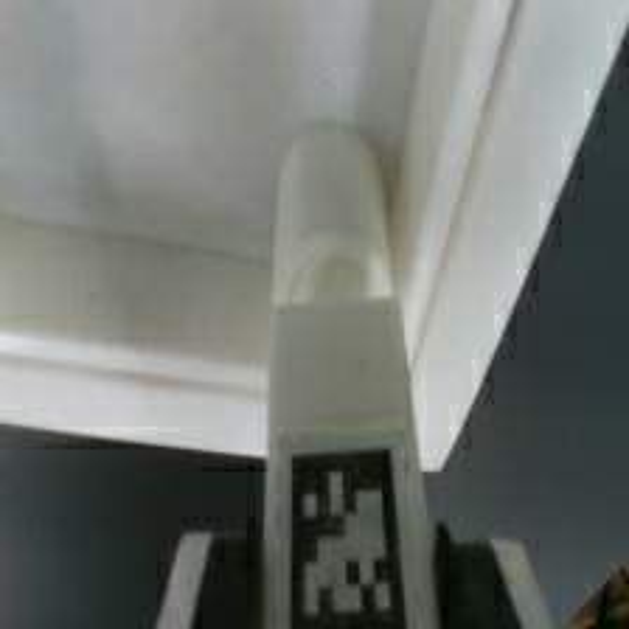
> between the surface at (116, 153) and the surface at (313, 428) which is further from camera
surface at (116, 153)
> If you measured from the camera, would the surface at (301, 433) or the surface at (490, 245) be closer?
surface at (301, 433)
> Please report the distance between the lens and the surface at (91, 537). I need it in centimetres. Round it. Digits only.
26
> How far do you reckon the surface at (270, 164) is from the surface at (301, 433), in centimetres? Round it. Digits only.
7
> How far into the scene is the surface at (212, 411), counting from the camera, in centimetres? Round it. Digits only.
15
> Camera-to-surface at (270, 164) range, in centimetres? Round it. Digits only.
14
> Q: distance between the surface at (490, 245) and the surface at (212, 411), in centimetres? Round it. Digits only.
9
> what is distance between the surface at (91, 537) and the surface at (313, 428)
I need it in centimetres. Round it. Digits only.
23
